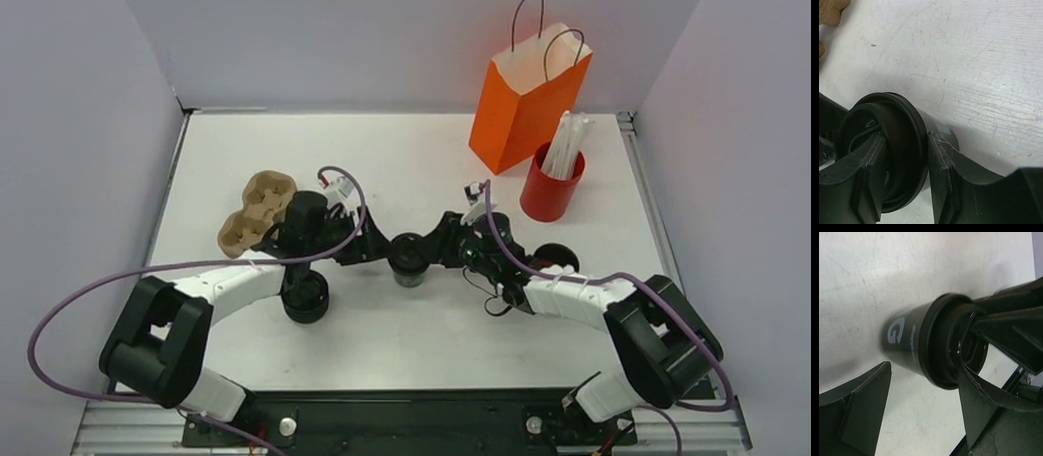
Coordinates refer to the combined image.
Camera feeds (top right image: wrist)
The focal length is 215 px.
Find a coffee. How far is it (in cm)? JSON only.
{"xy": [899, 128], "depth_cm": 14.1}
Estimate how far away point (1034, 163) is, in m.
0.18
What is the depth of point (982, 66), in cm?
22.6
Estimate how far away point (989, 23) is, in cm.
23.1
